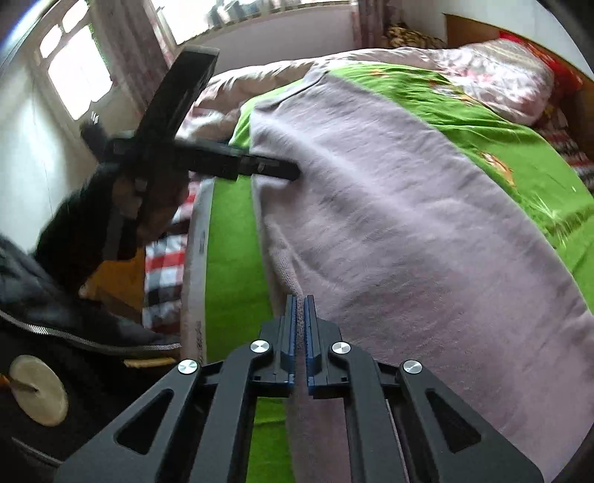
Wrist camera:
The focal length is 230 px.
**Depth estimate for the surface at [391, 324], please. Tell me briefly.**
Roughly 11.5 cm from the viewpoint.

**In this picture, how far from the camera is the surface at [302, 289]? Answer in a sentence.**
It's 14.3 cm away.

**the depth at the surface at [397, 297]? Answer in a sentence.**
That's 11.9 cm.

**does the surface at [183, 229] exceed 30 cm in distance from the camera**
yes

